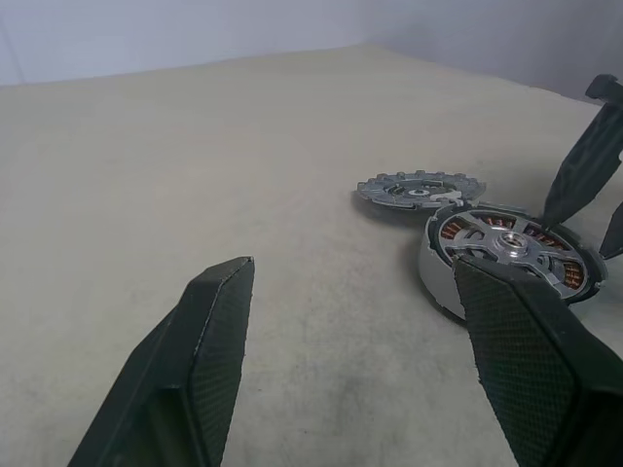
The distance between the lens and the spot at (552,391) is 62 millimeters.
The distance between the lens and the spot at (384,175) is 295 millimeters.
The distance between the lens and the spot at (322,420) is 144 millimeters.
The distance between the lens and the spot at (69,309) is 182 millimeters.
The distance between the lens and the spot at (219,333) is 72 millimeters.
